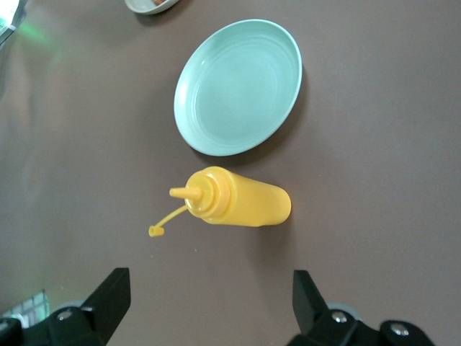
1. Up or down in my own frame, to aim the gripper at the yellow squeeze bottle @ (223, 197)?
In the end effector's frame, the vertical direction toward the yellow squeeze bottle @ (223, 197) is up.
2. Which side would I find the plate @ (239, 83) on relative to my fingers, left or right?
It's right for the plate @ (239, 83).
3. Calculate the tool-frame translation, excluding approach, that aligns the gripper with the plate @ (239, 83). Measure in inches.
To line the gripper up with the plate @ (239, 83) in its own frame, it should move 0.9 in right and 6.4 in up.
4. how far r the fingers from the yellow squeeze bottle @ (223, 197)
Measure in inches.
About 2.3 in from the yellow squeeze bottle @ (223, 197).
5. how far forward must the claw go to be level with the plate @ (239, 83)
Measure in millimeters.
Around 258 mm forward.
